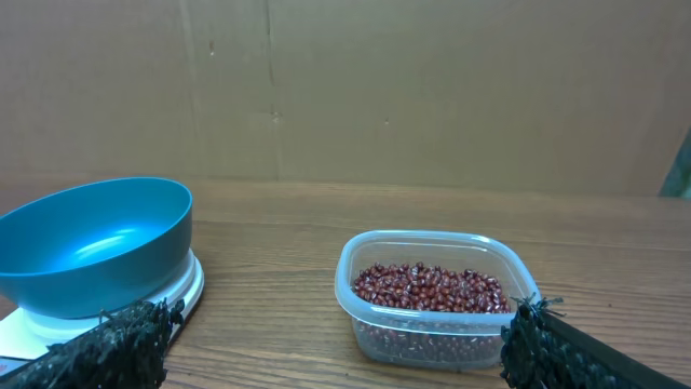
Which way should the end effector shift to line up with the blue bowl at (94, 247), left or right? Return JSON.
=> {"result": "left"}
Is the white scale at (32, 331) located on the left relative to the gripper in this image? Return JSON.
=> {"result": true}
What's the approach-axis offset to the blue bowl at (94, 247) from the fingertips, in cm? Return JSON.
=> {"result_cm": 24.0}
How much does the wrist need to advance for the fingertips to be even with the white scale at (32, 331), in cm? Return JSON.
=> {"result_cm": 13.9}
